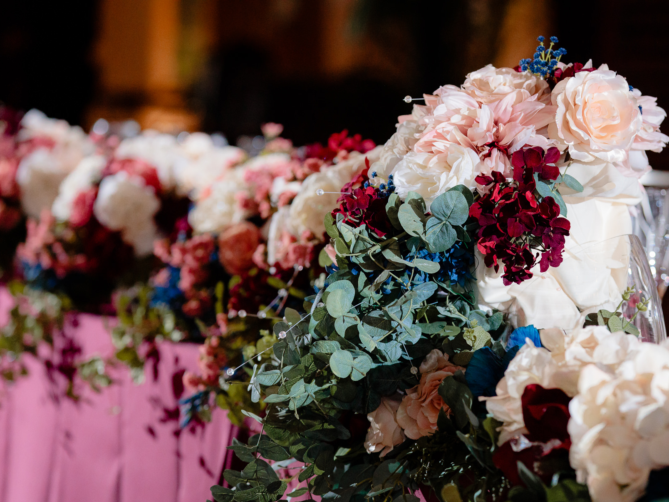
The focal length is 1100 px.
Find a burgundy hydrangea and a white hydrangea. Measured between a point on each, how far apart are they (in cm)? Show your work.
Burgundy hydrangea: pixel (521, 218), depth: about 110.4 cm
White hydrangea: pixel (615, 403), depth: about 91.4 cm
Offset across the image: about 17.5 cm
Depth offset = 110.4 - 91.4 = 19.0 cm
Total distance = sqrt(offset across the image^2 + depth offset^2) = sqrt(17.5^2 + 19.0^2) = 25.8 cm
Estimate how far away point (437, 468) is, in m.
1.133
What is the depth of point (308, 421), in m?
1.167
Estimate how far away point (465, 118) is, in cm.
116.0
